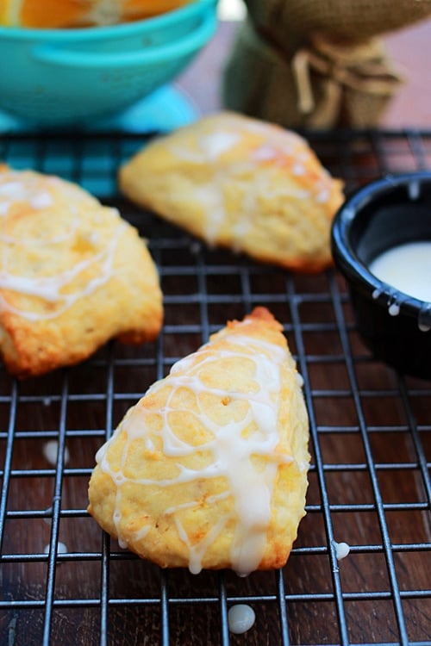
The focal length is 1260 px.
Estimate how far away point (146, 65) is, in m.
0.584
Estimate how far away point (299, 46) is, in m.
0.631
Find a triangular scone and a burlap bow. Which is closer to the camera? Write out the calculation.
Triangular scone: at (210, 457), depth ≈ 44.7 cm
Burlap bow: at (343, 82), depth ≈ 64.3 cm
Compare the depths: 44.7 < 64.3
Closer to the camera: triangular scone
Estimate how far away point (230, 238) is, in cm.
57.3
